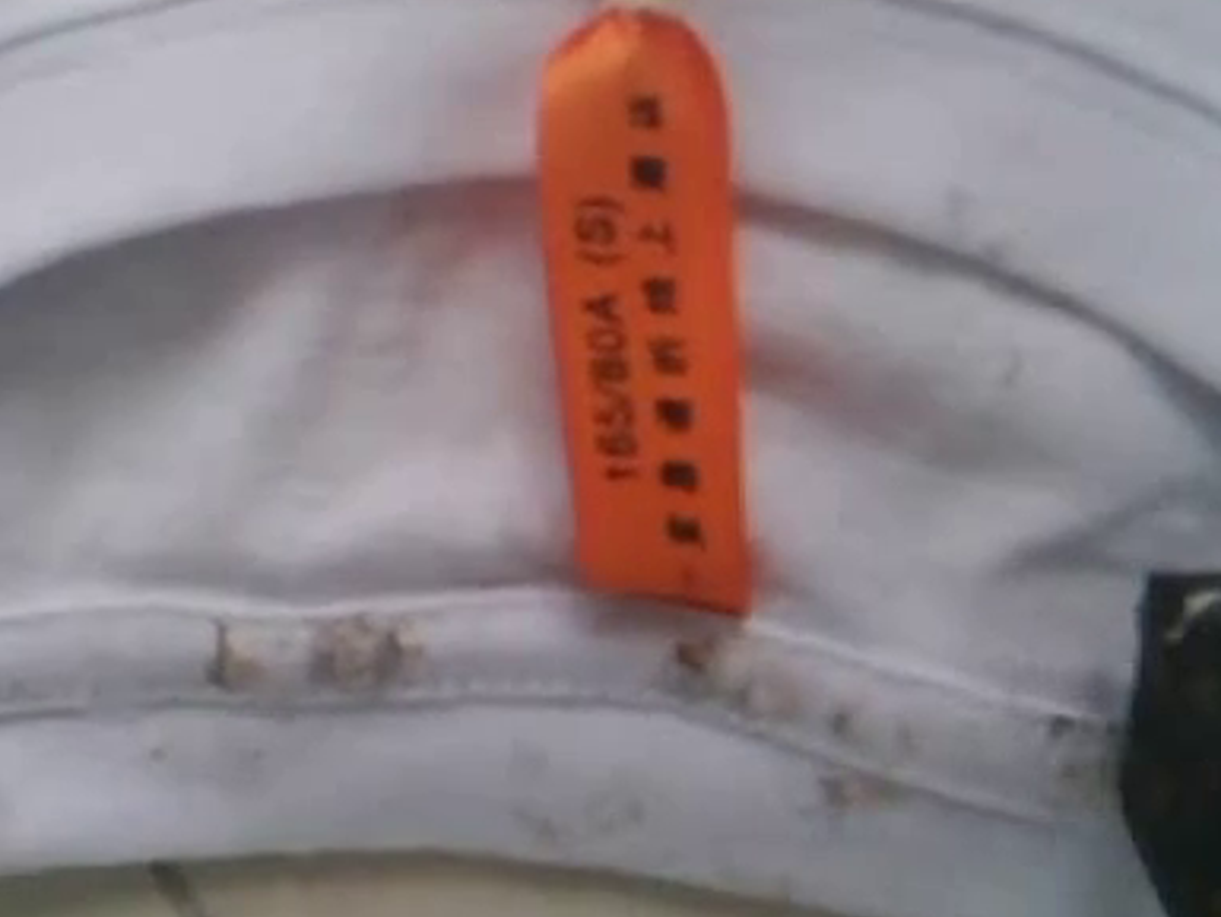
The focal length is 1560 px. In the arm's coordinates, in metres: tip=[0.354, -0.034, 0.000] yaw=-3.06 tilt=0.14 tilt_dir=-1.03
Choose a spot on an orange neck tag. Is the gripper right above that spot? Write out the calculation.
Orange neck tag: at (635, 112)
Where the gripper would land: (521, 622)
Error right in the picture ~ 0.009 m
Error up in the picture ~ 0.044 m
Picture right, in the arm's axes = (cos(yaw), sin(yaw)) = (cos(-3.06), sin(-3.06)) = (-0.997, -0.082)
Picture up, in the arm's axes = (-sin(yaw), cos(yaw)) = (0.082, -0.997)
Move = error right * picture right + error up * picture up = 0.009 * (-0.997, -0.082) + 0.044 * (0.082, -0.997) = (-0.005, -0.045) m
Goal = tip + move = (0.354, -0.034) + (-0.005, -0.045) = (0.349, -0.079) m
Distance to move = sqrt((-0.005)**2 + (-0.045)**2) = 0.045 m
Lined up (within 0.02 m)? 0.045 >= 0.02, so no
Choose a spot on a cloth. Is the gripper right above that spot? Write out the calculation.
Cloth: at (30, 7)
Where the gripper would land: (521, 622)
Error right in the picture ~ -0.040 m
Error up in the picture ~ 0.051 m
Picture right, in the arm's axes = (cos(yaw), sin(yaw)) = (cos(-3.06), sin(-3.06)) = (-0.997, -0.082)
Picture up, in the arm's axes = (-sin(yaw), cos(yaw)) = (0.082, -0.997)
Move = error right * picture right + error up * picture up = -0.040 * (-0.997, -0.082) + 0.051 * (0.082, -0.997) = (0.044, -0.048) m
Goal = tip + move = (0.354, -0.034) + (0.044, -0.048) = (0.398, -0.082) m
Distance to move = sqrt(0.044**2 + (-0.048)**2) = 0.065 m
Lined up (within 0.02 m)? 0.065 >= 0.02, so no
